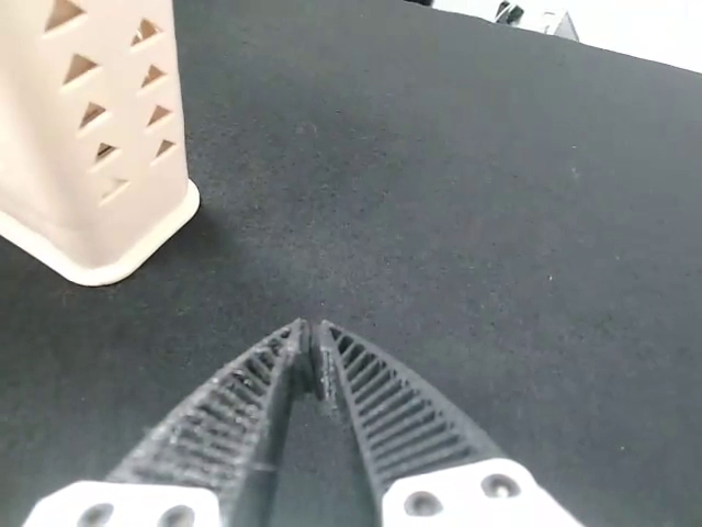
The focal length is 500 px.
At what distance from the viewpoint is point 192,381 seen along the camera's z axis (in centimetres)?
18.6

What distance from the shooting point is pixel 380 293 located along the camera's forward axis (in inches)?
8.65

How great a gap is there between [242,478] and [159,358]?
11.8cm

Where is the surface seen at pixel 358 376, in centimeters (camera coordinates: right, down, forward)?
(0.3, 2.7, 11.2)

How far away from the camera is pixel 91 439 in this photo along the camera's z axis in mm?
170

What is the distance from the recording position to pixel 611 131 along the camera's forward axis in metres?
0.313

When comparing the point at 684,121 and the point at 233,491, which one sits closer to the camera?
the point at 233,491

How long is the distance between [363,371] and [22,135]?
0.116 m

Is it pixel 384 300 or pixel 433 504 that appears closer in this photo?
pixel 433 504

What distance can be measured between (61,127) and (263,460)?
0.364 ft

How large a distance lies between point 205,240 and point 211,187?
32mm

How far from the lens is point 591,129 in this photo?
12.27 inches

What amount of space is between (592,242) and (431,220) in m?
0.084

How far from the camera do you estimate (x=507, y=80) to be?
0.330 m

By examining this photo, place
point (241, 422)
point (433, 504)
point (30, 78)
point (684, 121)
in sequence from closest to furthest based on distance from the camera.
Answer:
point (433, 504), point (241, 422), point (30, 78), point (684, 121)

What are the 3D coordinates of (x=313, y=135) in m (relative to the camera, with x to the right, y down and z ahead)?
(-0.018, -0.067, 0.273)

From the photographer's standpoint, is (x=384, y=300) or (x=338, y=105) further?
(x=338, y=105)

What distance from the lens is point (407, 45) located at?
33.8 centimetres

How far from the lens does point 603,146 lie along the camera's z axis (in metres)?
0.303

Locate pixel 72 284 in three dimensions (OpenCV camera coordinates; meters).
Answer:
(-0.110, 0.011, 0.201)

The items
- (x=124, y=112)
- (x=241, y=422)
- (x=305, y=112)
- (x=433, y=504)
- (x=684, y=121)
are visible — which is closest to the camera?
(x=433, y=504)

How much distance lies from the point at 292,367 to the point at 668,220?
0.812 ft

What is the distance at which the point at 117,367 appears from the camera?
185 mm
